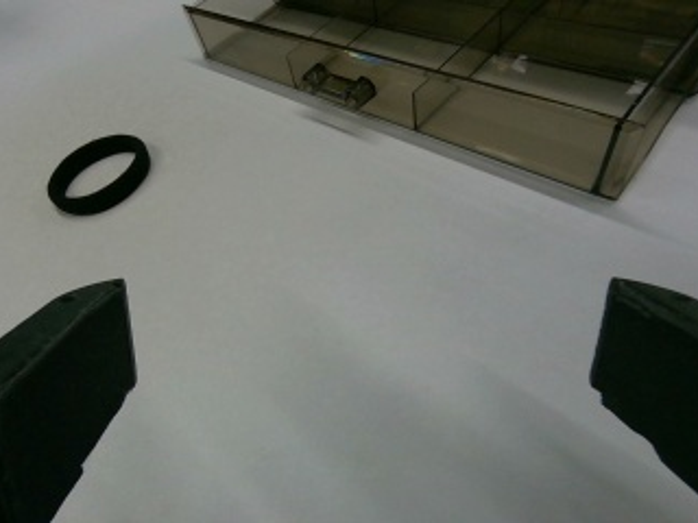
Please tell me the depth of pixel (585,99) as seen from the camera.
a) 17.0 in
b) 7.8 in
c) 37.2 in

b

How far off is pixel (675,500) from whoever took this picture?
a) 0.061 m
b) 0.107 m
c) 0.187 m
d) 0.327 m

b

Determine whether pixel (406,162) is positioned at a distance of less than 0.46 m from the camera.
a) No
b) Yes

b

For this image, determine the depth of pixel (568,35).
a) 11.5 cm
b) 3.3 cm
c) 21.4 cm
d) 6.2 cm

c

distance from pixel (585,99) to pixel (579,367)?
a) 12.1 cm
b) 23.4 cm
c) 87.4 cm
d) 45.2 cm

a

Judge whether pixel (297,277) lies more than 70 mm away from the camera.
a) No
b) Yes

b

